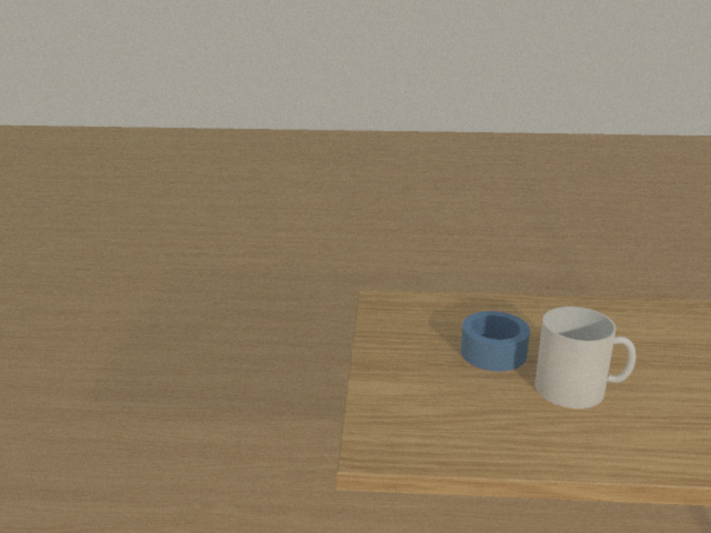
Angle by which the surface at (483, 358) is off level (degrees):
90
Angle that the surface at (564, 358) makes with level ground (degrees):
90
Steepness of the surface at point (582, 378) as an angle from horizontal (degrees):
90
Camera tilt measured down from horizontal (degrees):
25
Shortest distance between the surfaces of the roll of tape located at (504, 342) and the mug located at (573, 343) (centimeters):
3.4
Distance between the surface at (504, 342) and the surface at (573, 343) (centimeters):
13.4
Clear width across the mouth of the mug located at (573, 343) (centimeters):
9.5
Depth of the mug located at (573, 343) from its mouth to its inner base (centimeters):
10.2
